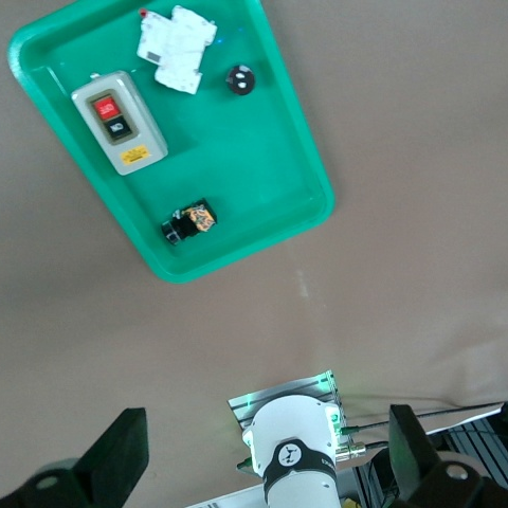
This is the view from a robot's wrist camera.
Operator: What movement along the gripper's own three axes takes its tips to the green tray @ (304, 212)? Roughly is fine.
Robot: 2 centimeters right, 9 centimeters up, 40 centimeters forward
